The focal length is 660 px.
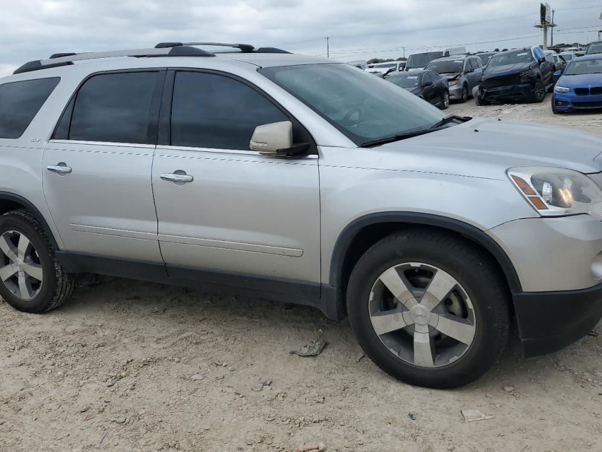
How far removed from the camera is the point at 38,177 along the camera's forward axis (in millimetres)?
4531

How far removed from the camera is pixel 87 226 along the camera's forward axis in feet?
14.4

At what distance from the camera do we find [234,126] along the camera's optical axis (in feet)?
12.6

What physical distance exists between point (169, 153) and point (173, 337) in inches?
48.2

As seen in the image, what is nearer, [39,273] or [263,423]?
[263,423]

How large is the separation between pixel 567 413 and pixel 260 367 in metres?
1.67

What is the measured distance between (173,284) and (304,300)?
97 cm

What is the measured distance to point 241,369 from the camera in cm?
385

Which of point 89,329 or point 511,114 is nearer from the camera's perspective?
point 89,329

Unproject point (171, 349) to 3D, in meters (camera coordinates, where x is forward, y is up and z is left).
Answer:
(4.17, -0.77, 0.81)

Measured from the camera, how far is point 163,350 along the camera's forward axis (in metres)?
4.17

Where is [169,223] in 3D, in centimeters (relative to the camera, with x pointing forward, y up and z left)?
(402, 2, 80)

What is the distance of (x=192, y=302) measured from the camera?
16.3ft

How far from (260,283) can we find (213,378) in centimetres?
59

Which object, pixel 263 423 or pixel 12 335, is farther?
pixel 12 335

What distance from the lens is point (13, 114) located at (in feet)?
15.9

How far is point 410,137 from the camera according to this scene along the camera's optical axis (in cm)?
374

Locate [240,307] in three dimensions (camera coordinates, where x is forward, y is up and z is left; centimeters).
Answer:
(481, -59, 44)

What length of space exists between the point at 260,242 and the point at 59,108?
191 centimetres

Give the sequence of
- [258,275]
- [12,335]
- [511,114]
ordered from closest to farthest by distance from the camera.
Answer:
[258,275]
[12,335]
[511,114]

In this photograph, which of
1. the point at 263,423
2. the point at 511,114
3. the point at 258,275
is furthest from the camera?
the point at 511,114

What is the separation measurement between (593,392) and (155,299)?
3.17 meters

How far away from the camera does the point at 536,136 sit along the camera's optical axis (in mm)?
3767
